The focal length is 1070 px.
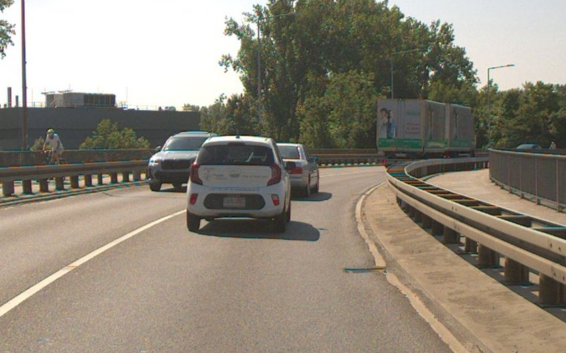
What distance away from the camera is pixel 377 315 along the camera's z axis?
8.99m

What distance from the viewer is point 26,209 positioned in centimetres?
2114

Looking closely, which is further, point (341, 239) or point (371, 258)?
point (341, 239)

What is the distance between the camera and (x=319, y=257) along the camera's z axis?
13480 mm

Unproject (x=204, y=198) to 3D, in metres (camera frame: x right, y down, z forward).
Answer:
(-1.20, 0.33, 16.47)

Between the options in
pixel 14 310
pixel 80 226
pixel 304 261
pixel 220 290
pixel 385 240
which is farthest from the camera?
pixel 80 226

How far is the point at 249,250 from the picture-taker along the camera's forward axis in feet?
45.2

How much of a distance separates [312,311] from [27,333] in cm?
256

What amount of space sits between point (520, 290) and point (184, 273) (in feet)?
11.8

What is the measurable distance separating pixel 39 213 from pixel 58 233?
4443mm

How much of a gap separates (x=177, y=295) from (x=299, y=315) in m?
1.35

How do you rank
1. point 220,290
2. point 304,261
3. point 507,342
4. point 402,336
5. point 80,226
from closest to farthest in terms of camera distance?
point 507,342, point 402,336, point 220,290, point 304,261, point 80,226

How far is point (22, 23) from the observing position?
3473 cm

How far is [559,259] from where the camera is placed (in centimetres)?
793

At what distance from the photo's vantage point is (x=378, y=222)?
18068 millimetres

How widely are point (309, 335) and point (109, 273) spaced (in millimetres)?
3691

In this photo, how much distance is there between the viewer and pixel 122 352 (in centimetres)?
725

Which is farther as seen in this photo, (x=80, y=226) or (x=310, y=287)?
(x=80, y=226)

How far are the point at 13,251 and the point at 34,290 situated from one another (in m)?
3.37

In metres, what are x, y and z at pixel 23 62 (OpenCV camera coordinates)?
(-8.52, -3.56, 34.70)

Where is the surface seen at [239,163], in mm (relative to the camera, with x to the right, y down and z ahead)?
(-675, -188, 16479)

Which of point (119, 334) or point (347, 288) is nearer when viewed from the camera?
point (119, 334)

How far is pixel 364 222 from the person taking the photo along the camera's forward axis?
1863 centimetres
